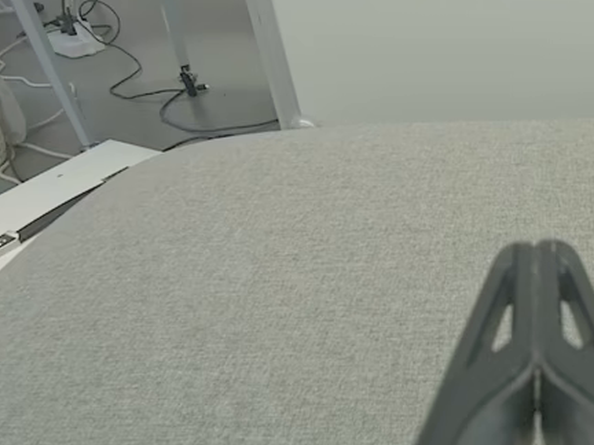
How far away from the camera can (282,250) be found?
1.151ft

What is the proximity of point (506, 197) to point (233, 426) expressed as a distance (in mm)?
172

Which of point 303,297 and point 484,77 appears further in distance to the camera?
point 484,77

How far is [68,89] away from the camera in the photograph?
1414mm

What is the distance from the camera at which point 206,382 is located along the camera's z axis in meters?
0.289

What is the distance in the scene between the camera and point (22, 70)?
6.473 feet

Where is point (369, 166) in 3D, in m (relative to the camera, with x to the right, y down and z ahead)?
(0.042, -0.033, 0.405)

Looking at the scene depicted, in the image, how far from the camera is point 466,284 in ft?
0.949

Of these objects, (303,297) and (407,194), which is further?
(407,194)

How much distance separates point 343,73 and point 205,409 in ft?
1.397

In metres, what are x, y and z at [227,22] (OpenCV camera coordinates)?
(-0.177, -0.542, 1.951)

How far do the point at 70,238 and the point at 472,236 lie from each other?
23.6 cm

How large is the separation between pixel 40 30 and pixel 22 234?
0.657m

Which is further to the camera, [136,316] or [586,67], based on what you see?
[586,67]

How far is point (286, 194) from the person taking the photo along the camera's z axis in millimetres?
401

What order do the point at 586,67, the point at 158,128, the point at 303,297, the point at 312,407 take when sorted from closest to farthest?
the point at 312,407
the point at 303,297
the point at 586,67
the point at 158,128

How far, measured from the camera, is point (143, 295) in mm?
354

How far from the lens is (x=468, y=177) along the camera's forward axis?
363mm

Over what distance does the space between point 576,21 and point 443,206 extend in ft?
0.930

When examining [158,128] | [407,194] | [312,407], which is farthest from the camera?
[158,128]

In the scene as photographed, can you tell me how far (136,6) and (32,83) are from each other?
52.9cm

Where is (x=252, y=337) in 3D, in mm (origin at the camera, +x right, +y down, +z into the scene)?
(-17, 49, 304)

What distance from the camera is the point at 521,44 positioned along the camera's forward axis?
1.792 feet
